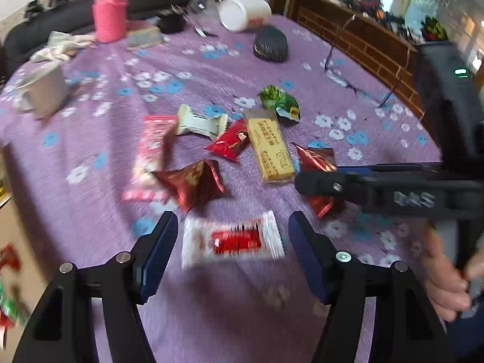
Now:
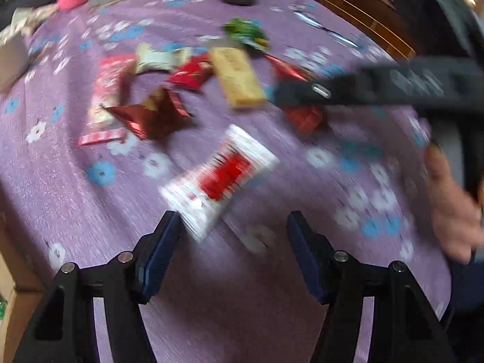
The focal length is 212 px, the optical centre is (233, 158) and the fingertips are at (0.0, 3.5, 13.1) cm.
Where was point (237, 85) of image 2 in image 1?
[270, 160]
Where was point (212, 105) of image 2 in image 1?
[246, 176]
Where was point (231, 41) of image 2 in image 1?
[266, 109]
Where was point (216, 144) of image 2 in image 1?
[248, 215]
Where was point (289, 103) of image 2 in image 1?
[310, 193]
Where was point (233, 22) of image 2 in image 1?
[269, 90]
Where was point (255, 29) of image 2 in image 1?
[289, 98]
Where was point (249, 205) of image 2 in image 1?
[270, 268]
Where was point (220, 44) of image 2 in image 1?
[256, 113]
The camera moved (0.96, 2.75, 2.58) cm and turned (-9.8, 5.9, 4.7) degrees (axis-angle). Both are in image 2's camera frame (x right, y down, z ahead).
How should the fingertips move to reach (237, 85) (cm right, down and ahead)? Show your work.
In image 1: (270, 160)
Lens distortion: too large to triangulate
Estimated depth ≈ 17.0 cm
Right of the camera ≈ 0.3 cm
Down from the camera ≈ -6.2 cm
From the fingertips = (right, down, depth) − fingertips = (0.3, -6.2, 17.0) − (0.0, 3.5, 13.1) = (0.3, -9.7, 3.9) cm
Between the fingers? no
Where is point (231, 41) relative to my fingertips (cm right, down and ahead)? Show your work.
In image 1: (266, 109)
Lens distortion: too large to triangulate
Estimated depth ≈ 19.2 cm
Right of the camera ≈ -0.2 cm
Down from the camera ≈ -12.0 cm
From the fingertips = (right, down, depth) − fingertips = (-0.2, -12.0, 19.2) − (0.0, 3.5, 13.1) = (-0.2, -15.5, 6.1) cm
Between the fingers? no
